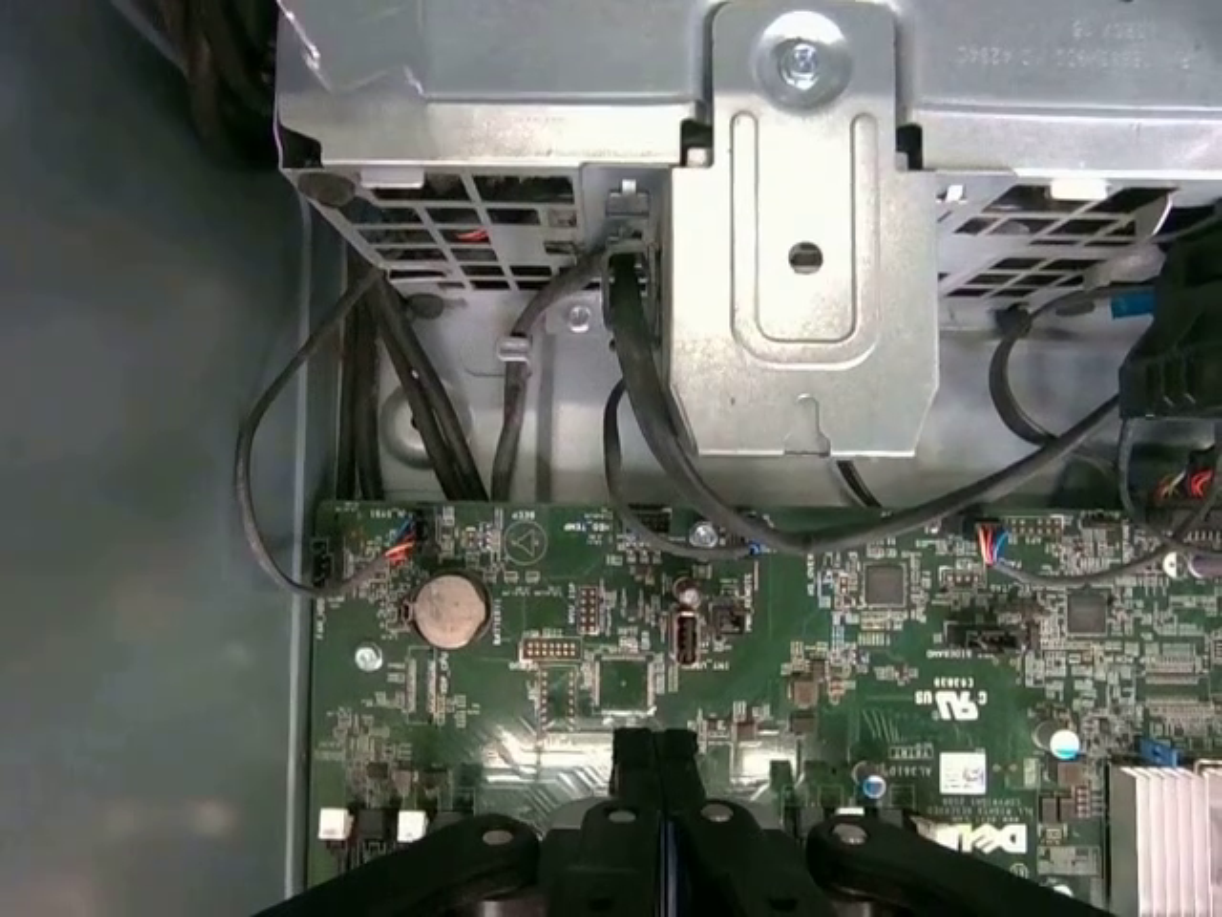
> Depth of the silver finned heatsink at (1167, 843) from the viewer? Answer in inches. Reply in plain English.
The silver finned heatsink at (1167, 843) has a depth from the camera of 8.0in.
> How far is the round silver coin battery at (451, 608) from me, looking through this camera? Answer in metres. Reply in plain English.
The camera is separated from the round silver coin battery at (451, 608) by 0.208m.
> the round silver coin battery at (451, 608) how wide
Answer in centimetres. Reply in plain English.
The real width of the round silver coin battery at (451, 608) is roughly 2.2cm.
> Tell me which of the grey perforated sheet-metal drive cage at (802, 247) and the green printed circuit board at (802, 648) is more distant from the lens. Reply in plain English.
Depth comparison of the grey perforated sheet-metal drive cage at (802, 247) and the green printed circuit board at (802, 648): the farther is the green printed circuit board.
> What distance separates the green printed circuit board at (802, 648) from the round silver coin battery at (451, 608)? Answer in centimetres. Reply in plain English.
The distance from the green printed circuit board at (802, 648) to the round silver coin battery at (451, 608) is 9.9cm.
